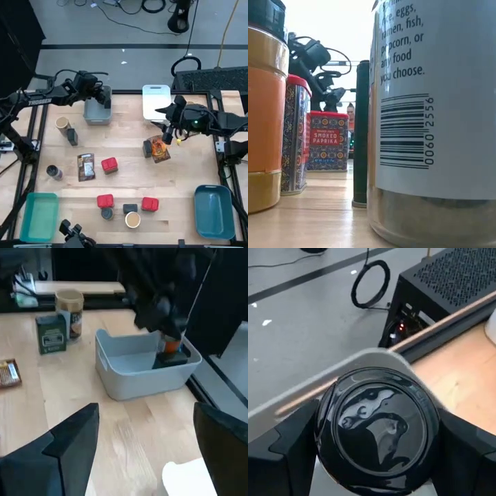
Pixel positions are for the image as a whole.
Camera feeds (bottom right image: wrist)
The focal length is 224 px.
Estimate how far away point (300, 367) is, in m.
1.18
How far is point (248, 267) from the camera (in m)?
1.56
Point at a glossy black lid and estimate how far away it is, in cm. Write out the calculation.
Location: (378, 428)
Opposite edges: (315, 431), (439, 431)
Span in the image = 439 - 315 = 124 px
Real span ≈ 4.4 cm
Depth = focal length · real span / span in the image = 224 · 4.4 / 124 = 7.9 cm
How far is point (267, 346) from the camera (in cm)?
124.3
